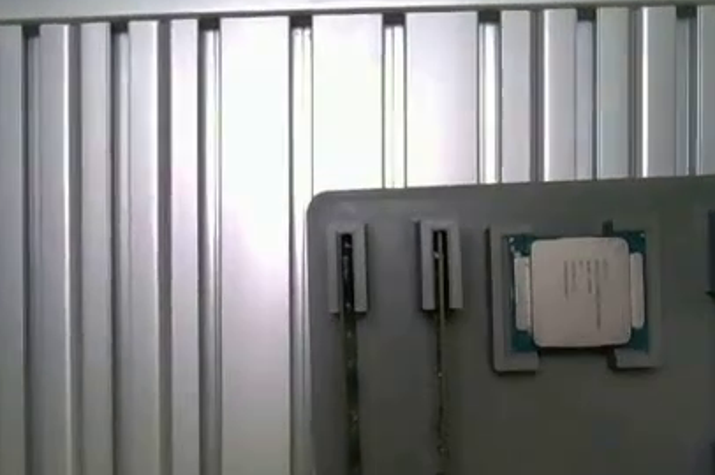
For the square silver processor chip versus the grey parts tray at x=578, y=447 in the camera frame, the vertical direction is up.
to get centred horizontally in the frame, the grey parts tray at x=578, y=447 needs to go left.
